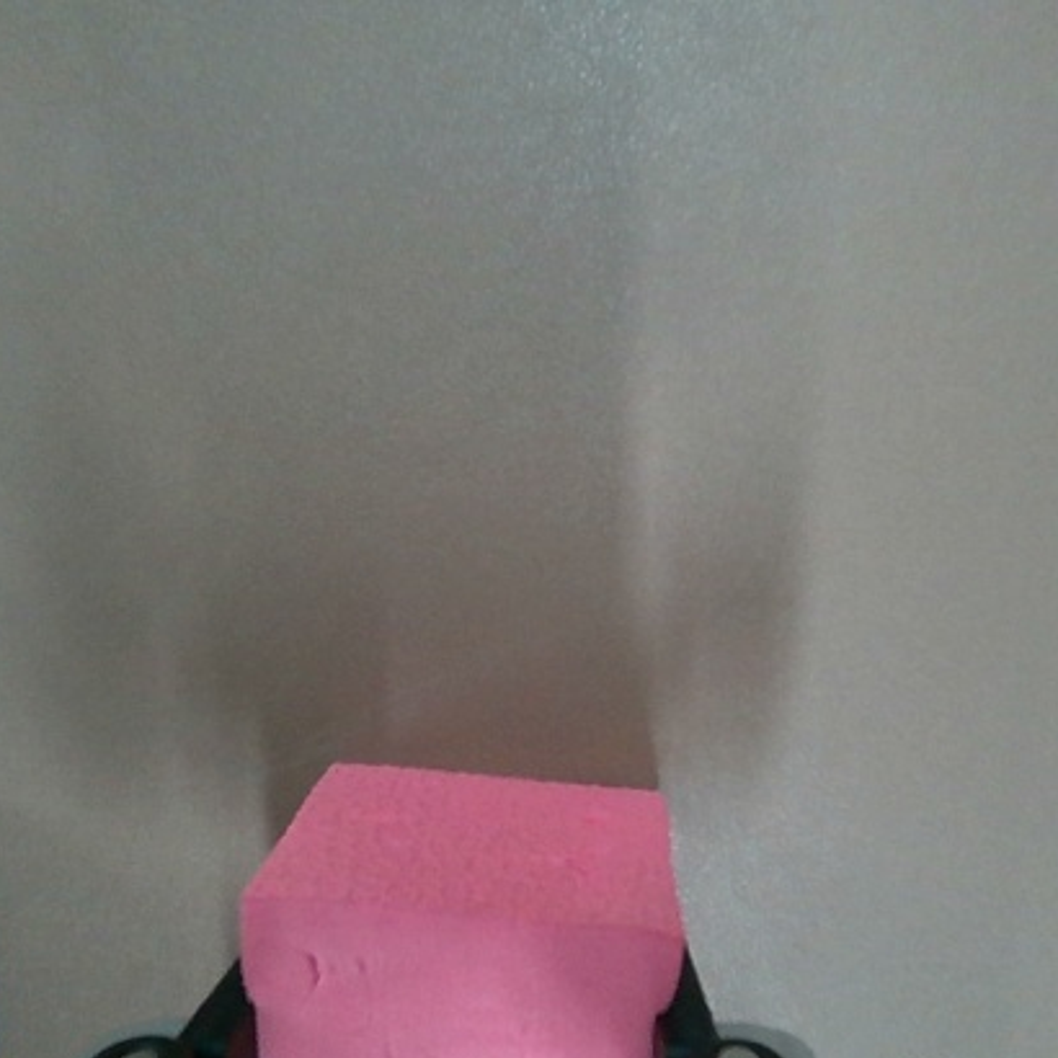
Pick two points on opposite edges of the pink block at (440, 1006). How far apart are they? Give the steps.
Real size ≈ 5.2 cm
Edges: (253, 1000), (655, 1013)
Size in the image = √((655 − 253)² + (1013 − 1000)²) = 402 px
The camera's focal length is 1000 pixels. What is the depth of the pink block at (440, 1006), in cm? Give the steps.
Depth = focal length × real size ÷ size in the image = 1000 × 5.2 ÷ 402 = 12.9 cm
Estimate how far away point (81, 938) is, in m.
0.186
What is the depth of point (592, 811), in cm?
16.2
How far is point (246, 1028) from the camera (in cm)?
13.1
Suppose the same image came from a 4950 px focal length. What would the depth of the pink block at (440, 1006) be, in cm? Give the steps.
Depth = focal length × real size ÷ size in the image = 4950 × 5.2 ÷ 402 = 64.0 cm
